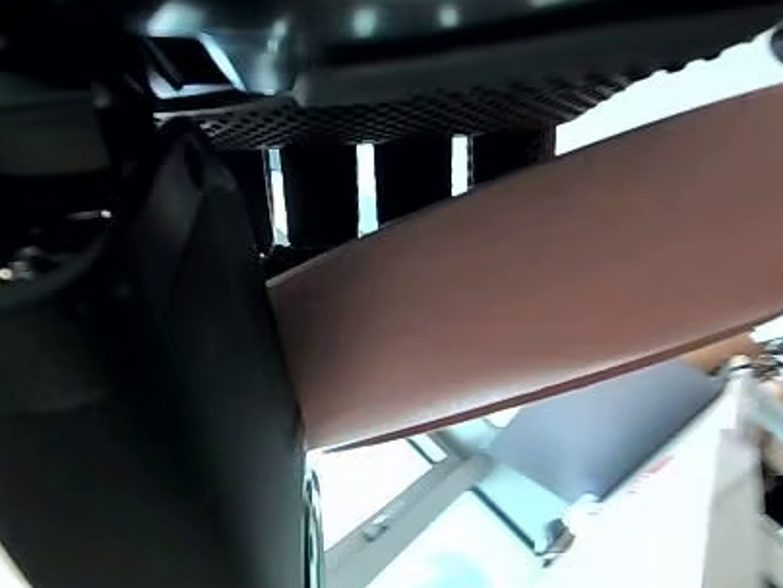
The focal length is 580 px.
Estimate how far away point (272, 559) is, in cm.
6.5
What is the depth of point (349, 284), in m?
0.083
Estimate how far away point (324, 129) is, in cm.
8.1
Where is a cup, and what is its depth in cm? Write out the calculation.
Location: (592, 253)
Endpoints: (593, 146), (669, 358)
Apparent size = √((669 − 593)² + (358 − 146)²) = 225 px
Physical size ≈ 3.4 cm
Distance from the camera = focal length × physical size / apparent size = 580 × 3.4 / 225 = 8.8 cm
